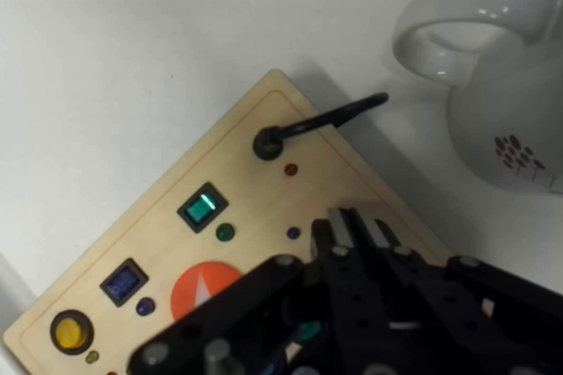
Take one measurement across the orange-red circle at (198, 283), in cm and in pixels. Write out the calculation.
Actual span ≈ 3.4 cm
Edges: (171, 302), (228, 264)
Span in pixels = sqrt((228 - 171)^2 + (302 - 264)^2) = 69 px
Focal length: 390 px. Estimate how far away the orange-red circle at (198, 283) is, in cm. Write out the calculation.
Depth = focal length * actual span / span in pixels = 390 * 3.4 / 69 = 19.2 cm
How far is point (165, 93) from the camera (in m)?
0.210
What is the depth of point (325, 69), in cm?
19.8
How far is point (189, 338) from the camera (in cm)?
8.8
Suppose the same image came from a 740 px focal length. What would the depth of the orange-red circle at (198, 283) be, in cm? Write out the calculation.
Depth = focal length * actual span / span in pixels = 740 * 3.4 / 69 = 36.5 cm
